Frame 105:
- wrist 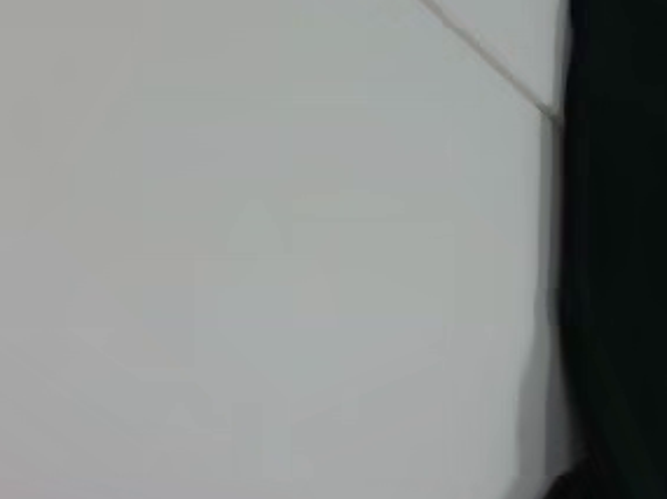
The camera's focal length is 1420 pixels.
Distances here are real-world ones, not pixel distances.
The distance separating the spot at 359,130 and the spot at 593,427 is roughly 79 mm.
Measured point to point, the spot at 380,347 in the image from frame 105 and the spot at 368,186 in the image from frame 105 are 40 mm apart.
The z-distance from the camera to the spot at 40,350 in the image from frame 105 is 207 mm.
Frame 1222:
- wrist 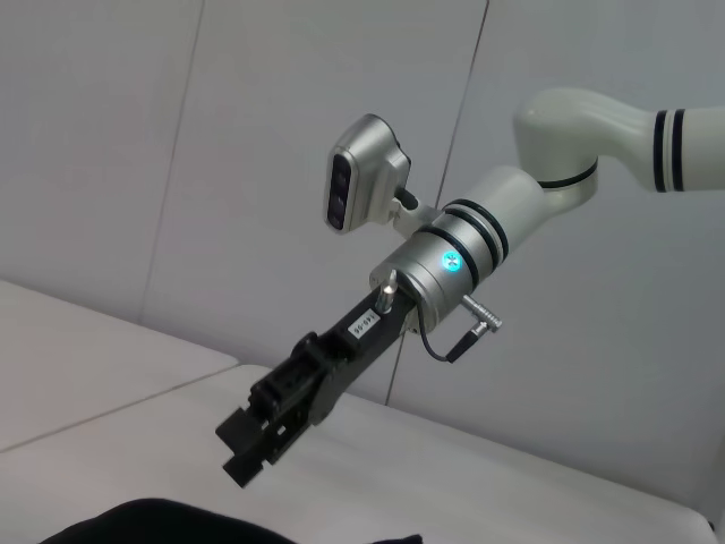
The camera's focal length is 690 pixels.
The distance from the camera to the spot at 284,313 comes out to 892 mm.
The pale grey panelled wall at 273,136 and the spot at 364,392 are 342 mm apart.
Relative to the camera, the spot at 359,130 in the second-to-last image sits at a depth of 301 mm.
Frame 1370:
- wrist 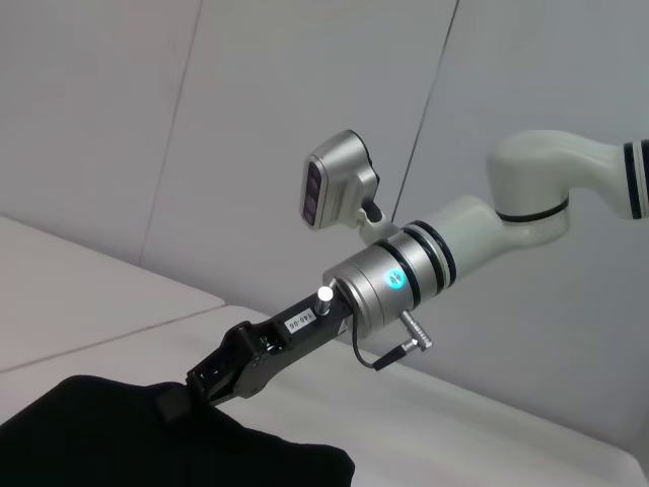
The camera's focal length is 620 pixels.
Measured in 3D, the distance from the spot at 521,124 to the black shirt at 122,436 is 591 mm.
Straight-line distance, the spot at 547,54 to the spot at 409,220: 263 mm.
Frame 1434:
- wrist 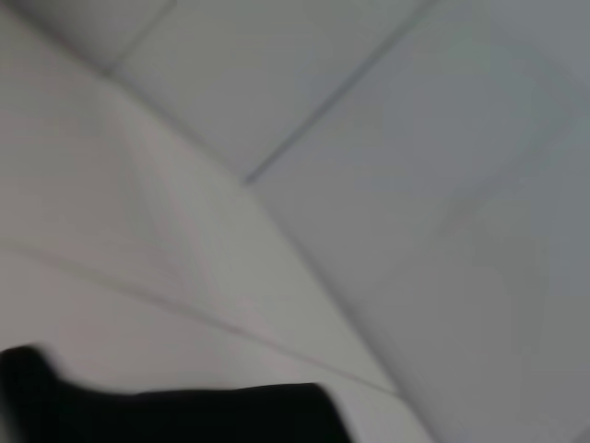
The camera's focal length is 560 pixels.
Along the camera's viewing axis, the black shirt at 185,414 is 357 mm out.
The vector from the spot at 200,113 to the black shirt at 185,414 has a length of 789 mm.
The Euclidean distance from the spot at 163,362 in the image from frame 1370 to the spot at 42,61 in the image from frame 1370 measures 601 mm.
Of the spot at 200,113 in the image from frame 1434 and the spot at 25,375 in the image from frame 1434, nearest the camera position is the spot at 25,375 in the image from frame 1434.
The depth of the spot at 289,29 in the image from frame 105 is 301 mm.
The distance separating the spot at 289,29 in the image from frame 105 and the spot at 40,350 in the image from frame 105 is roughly 117 mm.
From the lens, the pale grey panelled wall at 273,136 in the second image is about 878 mm away.
